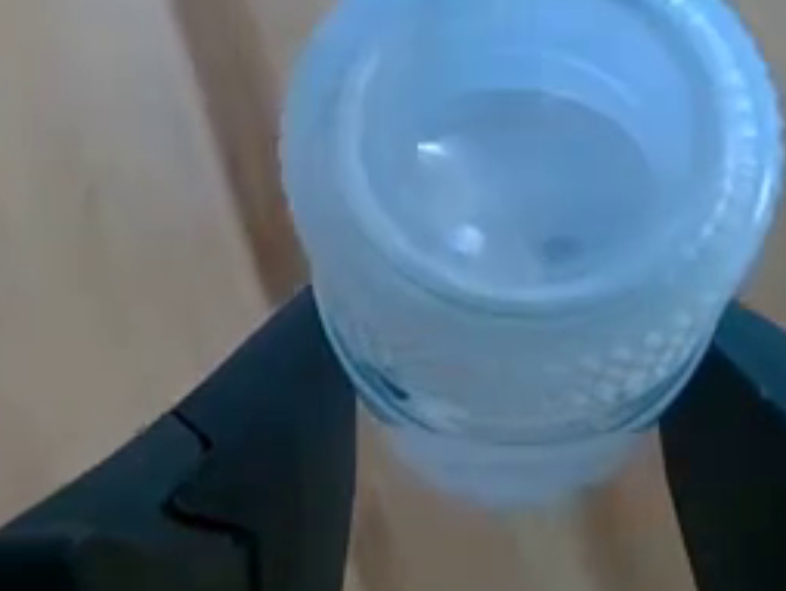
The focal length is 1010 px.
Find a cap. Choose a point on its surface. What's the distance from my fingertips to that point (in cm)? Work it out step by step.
Where the fingertips would meet: pixel (510, 319), depth ≈ 10.9 cm
Cap: pixel (425, 403), depth ≈ 7.6 cm
Ahead = object depth - fingertip depth = 7.6 - 10.9 = -3.3 cm
Right of the fingertips ≈ -1.0 cm
Down from the fingertips ≈ 0.1 cm
Total distance = √(ahead² + right² + down²) = √((-3.3)² + (-1.0)² + 0.1²) = 3.4 cm
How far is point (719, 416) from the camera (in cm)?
8.3
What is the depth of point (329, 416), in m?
0.082
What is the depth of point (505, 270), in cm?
6.9
